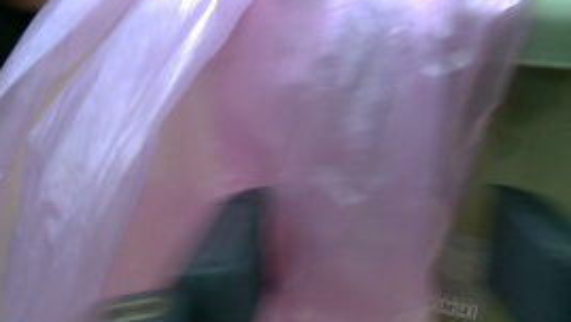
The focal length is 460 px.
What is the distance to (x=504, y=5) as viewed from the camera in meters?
0.072

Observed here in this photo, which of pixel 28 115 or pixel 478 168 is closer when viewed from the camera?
pixel 478 168

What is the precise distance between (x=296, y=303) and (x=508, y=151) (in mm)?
56

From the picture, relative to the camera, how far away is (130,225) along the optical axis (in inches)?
3.99

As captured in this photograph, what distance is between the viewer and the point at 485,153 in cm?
9.0

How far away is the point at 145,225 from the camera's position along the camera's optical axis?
101 millimetres

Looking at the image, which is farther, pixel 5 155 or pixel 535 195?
pixel 5 155

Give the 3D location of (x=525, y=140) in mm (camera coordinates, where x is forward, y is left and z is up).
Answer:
(94, -51, 4)

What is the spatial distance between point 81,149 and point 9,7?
13.5 centimetres

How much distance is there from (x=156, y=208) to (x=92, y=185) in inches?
0.59

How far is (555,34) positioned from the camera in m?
0.069

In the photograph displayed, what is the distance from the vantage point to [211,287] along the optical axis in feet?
0.225

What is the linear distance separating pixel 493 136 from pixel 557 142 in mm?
13

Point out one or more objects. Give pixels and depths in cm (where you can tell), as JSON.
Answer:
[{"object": "bucket wall", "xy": [453, 308], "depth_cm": 15.6}, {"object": "film", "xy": [359, 284]}]

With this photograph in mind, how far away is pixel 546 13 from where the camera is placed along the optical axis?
2.72 inches

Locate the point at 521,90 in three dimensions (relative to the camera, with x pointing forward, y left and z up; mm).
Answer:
(85, -45, 14)

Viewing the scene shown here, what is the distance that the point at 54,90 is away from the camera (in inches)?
4.91
